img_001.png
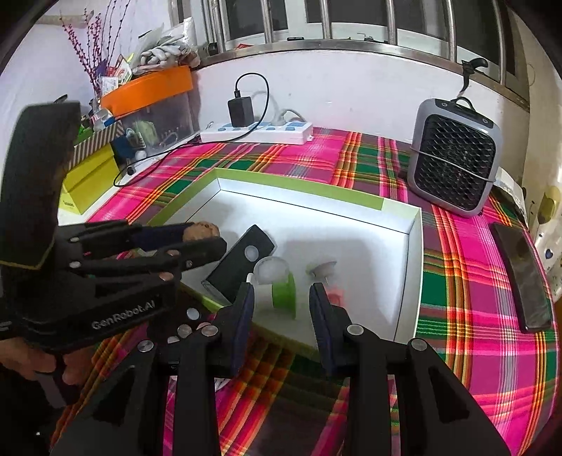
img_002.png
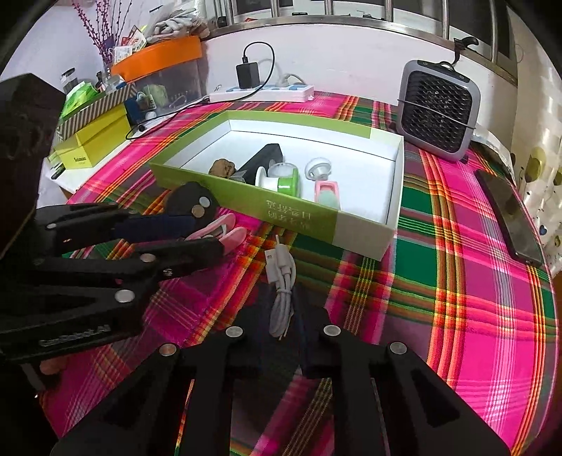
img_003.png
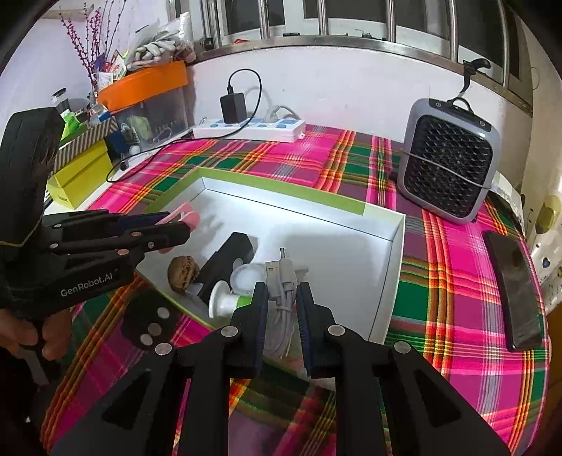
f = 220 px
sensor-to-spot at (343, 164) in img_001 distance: 31 centimeters
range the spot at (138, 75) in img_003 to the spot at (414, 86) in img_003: 59 centimeters
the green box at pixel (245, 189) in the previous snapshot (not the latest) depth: 15 centimeters
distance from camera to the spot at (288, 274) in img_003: 13 centimeters
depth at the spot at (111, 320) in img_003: 15 centimeters
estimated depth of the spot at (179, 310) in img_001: 14 centimeters
